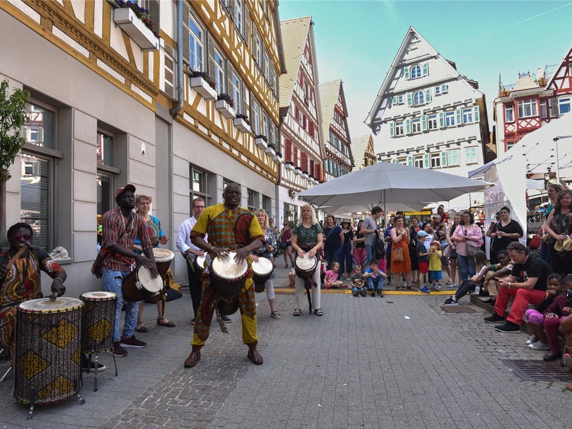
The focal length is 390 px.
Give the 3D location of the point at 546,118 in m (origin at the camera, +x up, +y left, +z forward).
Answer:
(7.55, -20.44, 29.94)

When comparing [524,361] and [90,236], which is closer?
[524,361]

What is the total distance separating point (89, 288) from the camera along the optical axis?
20.6 ft

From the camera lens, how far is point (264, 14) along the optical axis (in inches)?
730

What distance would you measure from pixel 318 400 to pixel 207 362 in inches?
53.3

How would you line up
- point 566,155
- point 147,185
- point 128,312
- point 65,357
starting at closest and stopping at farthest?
point 65,357, point 128,312, point 147,185, point 566,155

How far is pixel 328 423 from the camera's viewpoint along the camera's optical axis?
270 cm

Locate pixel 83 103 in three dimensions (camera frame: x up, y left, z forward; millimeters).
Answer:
(1697, 3088, 6182)

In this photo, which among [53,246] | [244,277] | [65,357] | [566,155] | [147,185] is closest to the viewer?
[65,357]

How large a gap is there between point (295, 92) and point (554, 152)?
15359 millimetres

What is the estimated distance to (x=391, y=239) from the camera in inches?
348

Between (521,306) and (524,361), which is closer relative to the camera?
(524,361)

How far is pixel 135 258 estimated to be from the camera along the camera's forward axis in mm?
3970

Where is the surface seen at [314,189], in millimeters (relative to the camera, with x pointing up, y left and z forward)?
(588, -677, 9064)

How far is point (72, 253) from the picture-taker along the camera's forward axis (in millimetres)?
5873

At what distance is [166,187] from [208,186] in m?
2.67

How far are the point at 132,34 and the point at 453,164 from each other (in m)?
33.0

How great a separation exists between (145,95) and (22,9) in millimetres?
3084

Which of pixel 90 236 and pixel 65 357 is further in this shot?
pixel 90 236

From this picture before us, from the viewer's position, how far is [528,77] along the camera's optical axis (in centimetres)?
3124

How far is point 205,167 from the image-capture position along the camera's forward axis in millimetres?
11069

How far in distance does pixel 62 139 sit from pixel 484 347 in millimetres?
6306

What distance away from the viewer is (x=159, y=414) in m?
2.89
